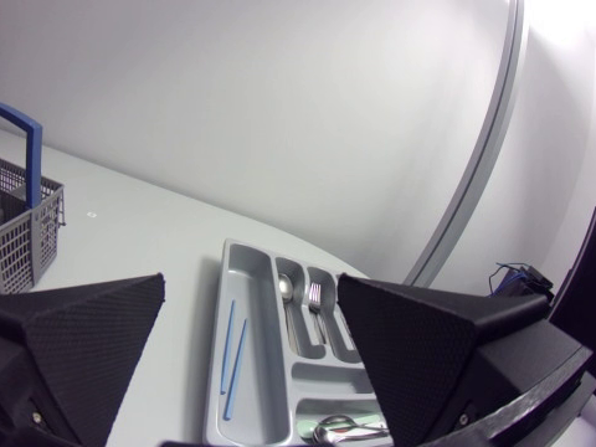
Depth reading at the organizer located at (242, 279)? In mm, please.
492 mm.
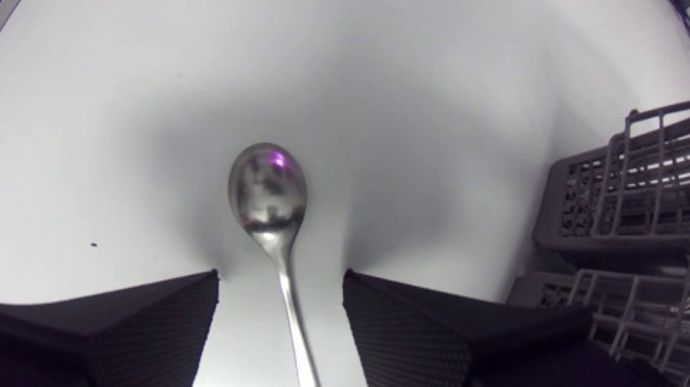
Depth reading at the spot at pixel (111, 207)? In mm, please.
110 mm.
